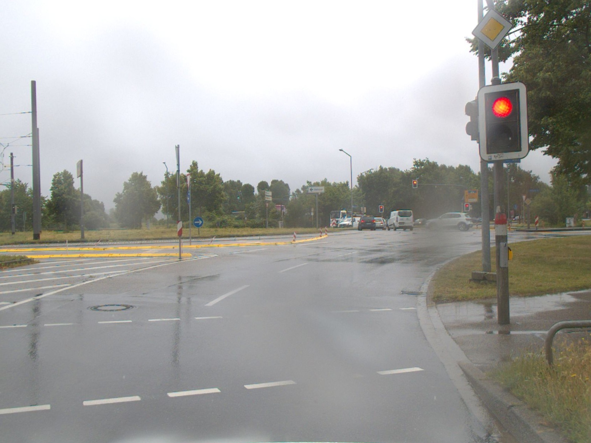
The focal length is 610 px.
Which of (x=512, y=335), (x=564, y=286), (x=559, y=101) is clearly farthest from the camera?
(x=559, y=101)

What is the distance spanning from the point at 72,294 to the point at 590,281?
34.3 feet

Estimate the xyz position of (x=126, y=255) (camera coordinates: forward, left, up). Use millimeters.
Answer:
(21567, 6009, -1169)

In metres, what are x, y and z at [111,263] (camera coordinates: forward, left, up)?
(18.56, 5.65, -1.23)

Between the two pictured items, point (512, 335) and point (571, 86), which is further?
point (571, 86)

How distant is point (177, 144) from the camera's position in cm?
2054

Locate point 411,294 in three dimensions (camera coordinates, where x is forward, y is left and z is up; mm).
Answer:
(12159, -2301, -1383)

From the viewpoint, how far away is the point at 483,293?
11.1 meters

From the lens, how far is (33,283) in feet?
43.6

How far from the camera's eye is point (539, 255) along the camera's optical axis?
2007 cm

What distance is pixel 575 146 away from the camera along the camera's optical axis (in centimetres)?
2329

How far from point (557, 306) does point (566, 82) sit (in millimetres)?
10069

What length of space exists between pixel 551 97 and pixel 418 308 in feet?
27.6

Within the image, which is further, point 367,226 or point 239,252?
point 367,226

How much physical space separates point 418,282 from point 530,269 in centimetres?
349

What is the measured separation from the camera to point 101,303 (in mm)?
10321

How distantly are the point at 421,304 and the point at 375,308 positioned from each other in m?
0.95

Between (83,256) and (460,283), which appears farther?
(83,256)

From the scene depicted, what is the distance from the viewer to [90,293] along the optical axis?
11929 mm

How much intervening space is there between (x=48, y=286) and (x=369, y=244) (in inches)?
710

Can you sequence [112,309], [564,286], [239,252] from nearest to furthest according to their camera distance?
[112,309]
[564,286]
[239,252]

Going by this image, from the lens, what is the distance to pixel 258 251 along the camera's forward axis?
2393 centimetres

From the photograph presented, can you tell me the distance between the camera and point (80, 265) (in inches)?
721
